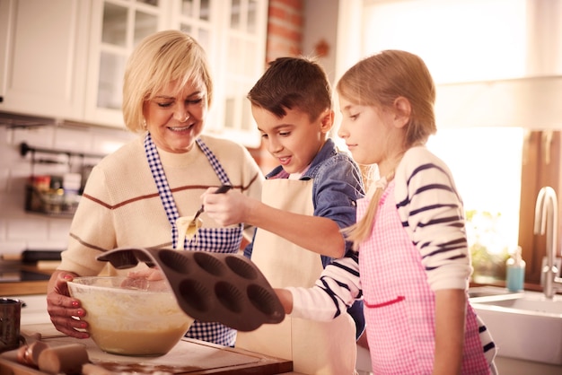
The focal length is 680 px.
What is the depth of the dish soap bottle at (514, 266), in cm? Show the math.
Endpoints: (517, 246), (516, 292)
True size ≈ 19.7 cm
Apparent size = √((517 − 516)² + (292 − 246)²) = 46 px
Depth = focal length × true size / apparent size = 680 × 19.7 / 46 = 291.2 cm
